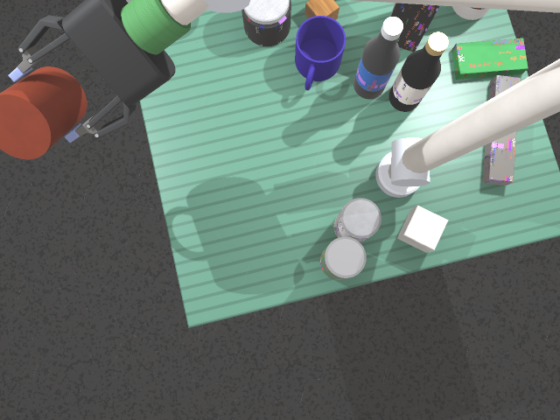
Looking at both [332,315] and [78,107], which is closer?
[78,107]

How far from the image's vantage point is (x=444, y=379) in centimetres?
162.1

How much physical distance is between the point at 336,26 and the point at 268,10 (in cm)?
12.4

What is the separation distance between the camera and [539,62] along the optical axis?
176.5 cm

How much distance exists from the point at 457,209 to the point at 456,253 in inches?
3.15

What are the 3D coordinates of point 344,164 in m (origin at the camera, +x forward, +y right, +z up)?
(1.035, 0.119, 0.085)

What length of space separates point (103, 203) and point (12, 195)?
28.0 cm

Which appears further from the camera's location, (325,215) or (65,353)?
(65,353)

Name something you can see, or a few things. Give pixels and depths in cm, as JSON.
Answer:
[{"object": "block", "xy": [322, 9], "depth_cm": 103.3}, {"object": "mug", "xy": [319, 46], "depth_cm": 106.5}]

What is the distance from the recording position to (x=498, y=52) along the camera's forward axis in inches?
40.80

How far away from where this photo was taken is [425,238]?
0.95m

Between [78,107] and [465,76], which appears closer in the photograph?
[78,107]

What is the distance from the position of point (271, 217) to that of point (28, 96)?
483 mm

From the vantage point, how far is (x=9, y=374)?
1628 millimetres

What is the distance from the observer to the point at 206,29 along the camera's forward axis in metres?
1.08

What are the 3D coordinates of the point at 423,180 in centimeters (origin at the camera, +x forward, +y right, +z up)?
(90.3, 23.1, 4.7)

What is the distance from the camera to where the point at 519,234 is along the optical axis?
1.01 meters

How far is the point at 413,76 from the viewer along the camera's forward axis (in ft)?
2.97
